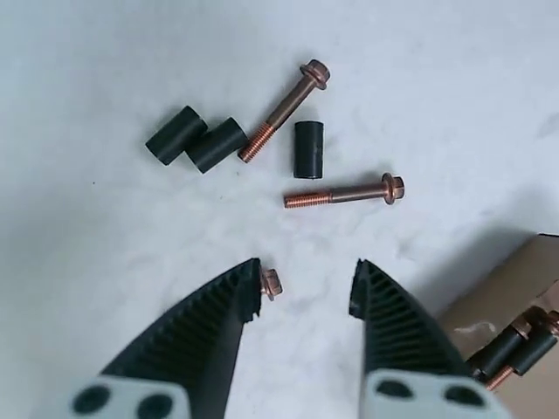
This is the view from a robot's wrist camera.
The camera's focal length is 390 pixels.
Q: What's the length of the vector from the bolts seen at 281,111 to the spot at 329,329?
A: 140 millimetres
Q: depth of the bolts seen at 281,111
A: 232 millimetres
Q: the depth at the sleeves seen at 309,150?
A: 230 millimetres
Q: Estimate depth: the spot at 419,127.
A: 253 millimetres
